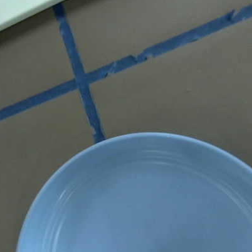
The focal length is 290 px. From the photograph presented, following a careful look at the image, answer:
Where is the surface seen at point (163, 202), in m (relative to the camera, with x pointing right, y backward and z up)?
(0.028, -0.219, -0.057)

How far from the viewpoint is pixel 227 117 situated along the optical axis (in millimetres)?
220

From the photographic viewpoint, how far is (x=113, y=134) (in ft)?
0.773

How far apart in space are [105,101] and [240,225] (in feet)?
0.442

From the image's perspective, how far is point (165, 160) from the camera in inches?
8.55

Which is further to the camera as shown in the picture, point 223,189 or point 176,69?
point 176,69

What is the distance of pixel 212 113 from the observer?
0.222 meters

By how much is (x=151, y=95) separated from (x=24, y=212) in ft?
0.478

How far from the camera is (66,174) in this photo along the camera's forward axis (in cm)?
21.7

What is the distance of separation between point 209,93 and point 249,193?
0.250 feet

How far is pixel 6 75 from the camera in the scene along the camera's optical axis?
0.262m

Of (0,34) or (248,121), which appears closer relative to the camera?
(248,121)

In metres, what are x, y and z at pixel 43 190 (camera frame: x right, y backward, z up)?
(-0.062, -0.215, -0.049)

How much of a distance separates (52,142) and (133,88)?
0.083 m

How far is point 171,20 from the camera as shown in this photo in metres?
0.237

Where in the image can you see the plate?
(157,206)

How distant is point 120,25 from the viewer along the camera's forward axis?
24.6cm
